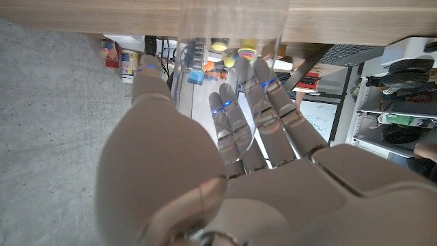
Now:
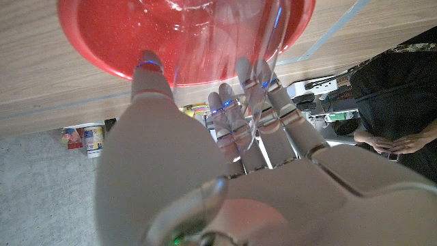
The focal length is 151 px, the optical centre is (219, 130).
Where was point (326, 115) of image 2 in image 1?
[383, 114]
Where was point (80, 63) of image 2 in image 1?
out of view
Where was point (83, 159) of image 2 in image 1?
[117, 81]
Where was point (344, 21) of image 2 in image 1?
out of view
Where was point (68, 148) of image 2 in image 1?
[106, 65]
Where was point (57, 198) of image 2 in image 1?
[92, 110]
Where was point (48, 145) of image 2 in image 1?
[88, 55]
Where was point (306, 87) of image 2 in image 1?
[429, 47]
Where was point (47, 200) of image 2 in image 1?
[84, 108]
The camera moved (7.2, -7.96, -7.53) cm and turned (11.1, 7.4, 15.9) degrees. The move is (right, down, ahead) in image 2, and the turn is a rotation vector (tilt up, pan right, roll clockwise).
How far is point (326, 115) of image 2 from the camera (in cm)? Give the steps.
Match in image 1: (383, 114)
Lens distortion: small
With the camera's turn undone = (383, 114) rotated by (-11.1, -7.4, -15.9) degrees = (337, 107)
Shift in x = 337 - 326 = 11 px
Pixels from centre = 337 - 219 = 118 px
Depth = (focal length * move right - pixels from centre * move ahead) / shift = (151 * 7.2 - 118 * (-7.53)) / 11 = (1087.2 - (-888.54)) / 11 = 1975.74 / 11 = 179.6 cm
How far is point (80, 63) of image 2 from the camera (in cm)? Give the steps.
Match in image 1: out of view, so can't triangulate
Depth: about 20.9 cm
